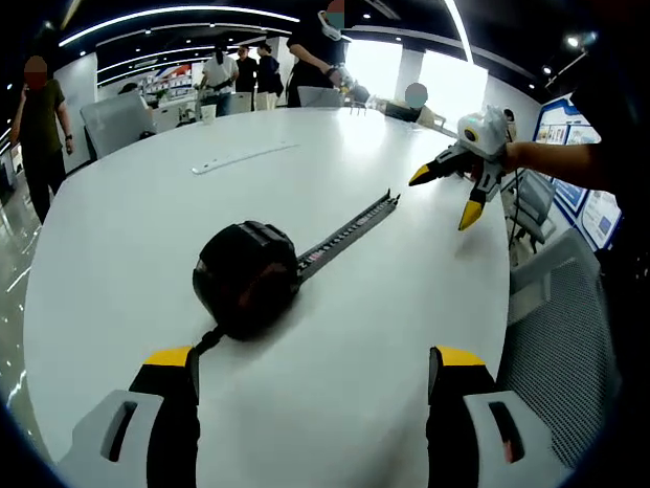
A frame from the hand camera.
Question: Find how much deeper the spot at pixel (x=364, y=162) is than the spot at pixel (x=450, y=287) in this image. Roughly is fine.
Answer: 289 millimeters

Question: Say the depth of the spot at pixel (x=450, y=97). Roughly is fine.
Answer: 3836 millimeters

Question: Which object, the tape measure seen at (x=246, y=278) or the spot at pixel (x=352, y=142), has more distance to the camera?
Answer: The spot at pixel (x=352, y=142)

Question: Can you tell how far the spot at pixel (x=353, y=218) is from the camera? Roughly is fine.
Answer: 336 millimeters

